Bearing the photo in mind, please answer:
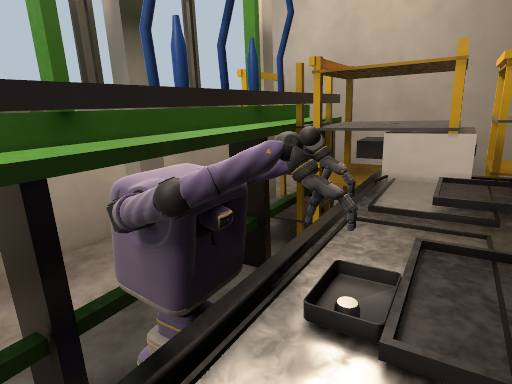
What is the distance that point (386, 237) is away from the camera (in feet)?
4.803

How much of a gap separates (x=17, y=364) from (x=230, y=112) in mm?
2332

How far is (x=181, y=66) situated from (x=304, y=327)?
1.561m

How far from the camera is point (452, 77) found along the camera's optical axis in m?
4.576

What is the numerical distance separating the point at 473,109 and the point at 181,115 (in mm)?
4206

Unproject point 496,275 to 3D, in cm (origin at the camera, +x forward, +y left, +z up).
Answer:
(108.1, -80.5, -28.0)

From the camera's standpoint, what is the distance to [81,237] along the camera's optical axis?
3.688 m

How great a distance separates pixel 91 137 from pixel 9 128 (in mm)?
409

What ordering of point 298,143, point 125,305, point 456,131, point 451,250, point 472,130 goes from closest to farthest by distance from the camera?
point 298,143
point 451,250
point 125,305
point 456,131
point 472,130

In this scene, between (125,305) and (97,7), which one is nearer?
(125,305)

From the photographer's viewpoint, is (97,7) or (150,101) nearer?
(150,101)

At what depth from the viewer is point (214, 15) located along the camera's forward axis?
16.547ft

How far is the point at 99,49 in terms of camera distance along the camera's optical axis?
11.589ft

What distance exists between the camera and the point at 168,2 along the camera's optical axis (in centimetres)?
426.2

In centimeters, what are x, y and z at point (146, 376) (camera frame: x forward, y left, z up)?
(70.6, 23.9, -40.3)

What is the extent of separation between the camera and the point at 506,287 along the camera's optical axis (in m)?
1.010

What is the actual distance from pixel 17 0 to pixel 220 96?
92.86 inches

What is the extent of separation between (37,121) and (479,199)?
247.9 centimetres

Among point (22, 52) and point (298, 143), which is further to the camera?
point (22, 52)

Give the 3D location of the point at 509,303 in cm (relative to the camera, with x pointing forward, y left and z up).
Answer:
(93.1, -73.1, -32.1)

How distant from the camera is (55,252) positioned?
1.364 meters

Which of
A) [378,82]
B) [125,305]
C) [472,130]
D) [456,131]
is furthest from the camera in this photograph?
[378,82]

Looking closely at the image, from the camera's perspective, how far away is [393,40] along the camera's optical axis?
485.2cm
